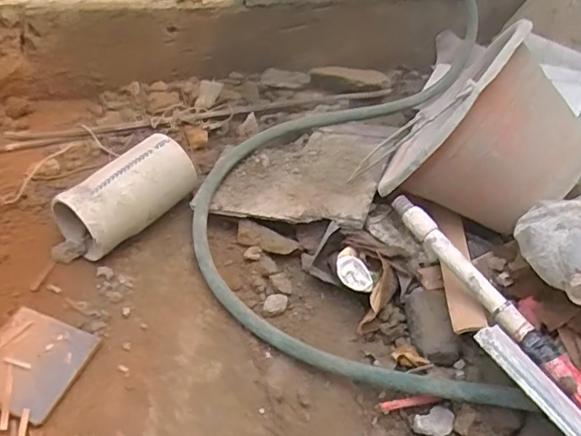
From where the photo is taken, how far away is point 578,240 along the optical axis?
52.4 cm

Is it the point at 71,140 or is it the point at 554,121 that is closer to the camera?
the point at 554,121

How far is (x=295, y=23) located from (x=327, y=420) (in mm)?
648

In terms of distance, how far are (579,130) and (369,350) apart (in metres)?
0.345

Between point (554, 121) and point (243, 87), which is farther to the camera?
point (243, 87)

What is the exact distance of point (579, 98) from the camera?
838mm

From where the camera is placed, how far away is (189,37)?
90.8 cm

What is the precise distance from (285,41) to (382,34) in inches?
7.26

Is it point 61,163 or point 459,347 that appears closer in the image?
point 459,347

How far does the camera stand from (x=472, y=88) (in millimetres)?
563

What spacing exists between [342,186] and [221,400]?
1.023 ft

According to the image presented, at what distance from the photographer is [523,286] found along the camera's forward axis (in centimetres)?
62.3

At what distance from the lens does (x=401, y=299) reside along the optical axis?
26.30 inches

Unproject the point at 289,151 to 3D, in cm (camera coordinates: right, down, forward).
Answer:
(-0.2, -9.8, 80.6)

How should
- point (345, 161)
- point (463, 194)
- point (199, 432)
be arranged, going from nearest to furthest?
point (199, 432), point (463, 194), point (345, 161)

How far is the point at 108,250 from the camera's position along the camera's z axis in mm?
678

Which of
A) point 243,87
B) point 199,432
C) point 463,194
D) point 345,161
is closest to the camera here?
point 199,432

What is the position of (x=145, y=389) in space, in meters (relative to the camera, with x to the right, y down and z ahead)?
(-0.157, 0.185, 0.597)

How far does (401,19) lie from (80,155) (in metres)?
0.601

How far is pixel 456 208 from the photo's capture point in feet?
2.135

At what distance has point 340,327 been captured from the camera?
2.182ft

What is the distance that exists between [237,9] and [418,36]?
0.350 meters

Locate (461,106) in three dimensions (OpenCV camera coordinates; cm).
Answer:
(17.5, -11.5, 56.7)
